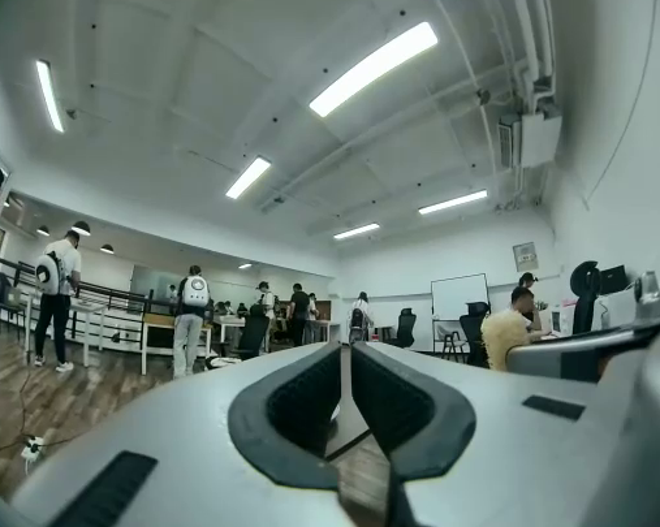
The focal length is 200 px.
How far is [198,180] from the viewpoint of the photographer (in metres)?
3.506

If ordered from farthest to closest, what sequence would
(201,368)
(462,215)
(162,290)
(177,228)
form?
(162,290)
(462,215)
(177,228)
(201,368)

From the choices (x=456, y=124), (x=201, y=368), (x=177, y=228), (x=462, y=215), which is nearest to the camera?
(x=456, y=124)

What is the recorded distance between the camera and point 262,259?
177.99 inches

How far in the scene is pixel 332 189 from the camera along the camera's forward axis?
149.39 inches

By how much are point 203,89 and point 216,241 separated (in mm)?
2778

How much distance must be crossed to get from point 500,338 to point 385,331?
178.67 inches

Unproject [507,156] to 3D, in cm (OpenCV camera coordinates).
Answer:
(233.8, -138.1, 179.6)

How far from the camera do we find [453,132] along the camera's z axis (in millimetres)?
2061

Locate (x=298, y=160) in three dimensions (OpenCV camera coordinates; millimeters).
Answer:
(-563, -1791, 3142)

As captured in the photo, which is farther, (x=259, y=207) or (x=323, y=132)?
(x=259, y=207)

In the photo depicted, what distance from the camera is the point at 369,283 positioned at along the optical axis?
537.6cm

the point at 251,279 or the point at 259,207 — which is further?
the point at 251,279

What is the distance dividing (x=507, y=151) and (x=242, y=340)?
4.076 m

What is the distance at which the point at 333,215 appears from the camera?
15.318ft

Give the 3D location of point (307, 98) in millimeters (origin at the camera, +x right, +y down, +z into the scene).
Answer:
(-313, -2115, 2026)

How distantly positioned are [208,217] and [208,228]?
22.5 cm

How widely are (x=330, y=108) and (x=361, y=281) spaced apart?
462.7cm

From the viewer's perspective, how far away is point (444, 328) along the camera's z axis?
3555 mm

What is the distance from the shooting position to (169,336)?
311.9 cm

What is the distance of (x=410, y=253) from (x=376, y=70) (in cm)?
416.9

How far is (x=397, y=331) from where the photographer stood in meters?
4.097

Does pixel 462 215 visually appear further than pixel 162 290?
No
